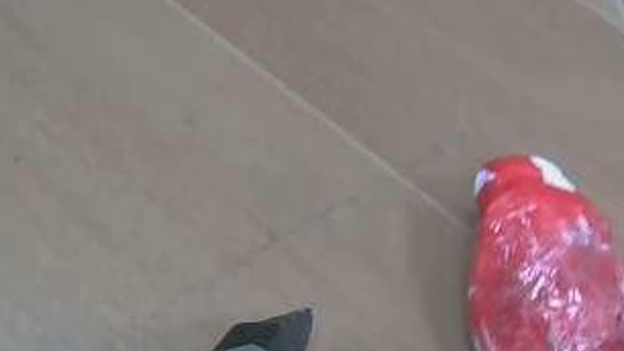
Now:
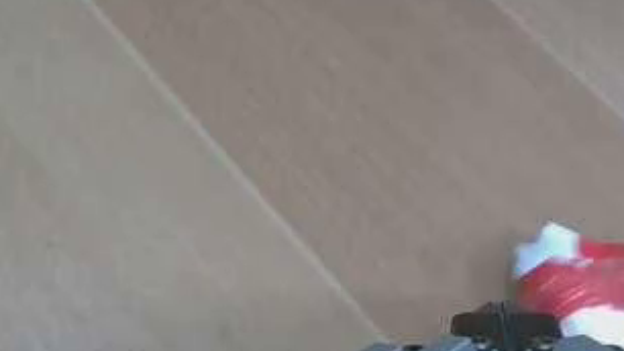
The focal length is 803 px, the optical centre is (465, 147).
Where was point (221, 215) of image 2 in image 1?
[178, 42]
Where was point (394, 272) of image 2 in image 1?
[328, 72]
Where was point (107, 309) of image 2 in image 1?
[97, 111]
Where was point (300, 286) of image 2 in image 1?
[252, 87]
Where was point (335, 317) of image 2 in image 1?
[284, 106]
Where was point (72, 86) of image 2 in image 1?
out of view
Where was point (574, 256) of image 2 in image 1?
moved
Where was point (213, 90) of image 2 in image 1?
out of view
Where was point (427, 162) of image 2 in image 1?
out of view
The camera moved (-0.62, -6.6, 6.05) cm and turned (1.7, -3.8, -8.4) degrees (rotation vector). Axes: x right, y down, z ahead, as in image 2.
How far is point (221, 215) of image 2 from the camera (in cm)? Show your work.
Match in image 1: (178, 42)
Lens distortion: small
With the camera's turn undone = (178, 42) rotated by (-1.7, 3.8, 8.4) degrees = (254, 32)
Shift in y = 32 - 215 = -183 px
Pixels from centre = 32 - 147 = -115 px
Depth = (focal length * move down - pixels from centre * move ahead) / shift = (803 * (-6.6) - (-115) * 6.05) / (-183) = (-5299.8 - (-695.75)) / (-183) = -4604.05 / (-183) = 25.2 cm
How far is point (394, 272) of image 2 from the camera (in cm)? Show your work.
Match in image 1: (328, 72)
Lens distortion: small
With the camera's turn undone = (328, 72) rotated by (-1.7, 3.8, 8.4) degrees = (393, 81)
Shift in y = 81 - 272 = -191 px
Pixels from centre = 81 - 147 = -66 px
Depth = (focal length * move down - pixels from centre * move ahead) / shift = (803 * (-6.6) - (-66) * 6.05) / (-191) = (-5299.8 - (-399.3)) / (-191) = -4900.5 / (-191) = 25.7 cm
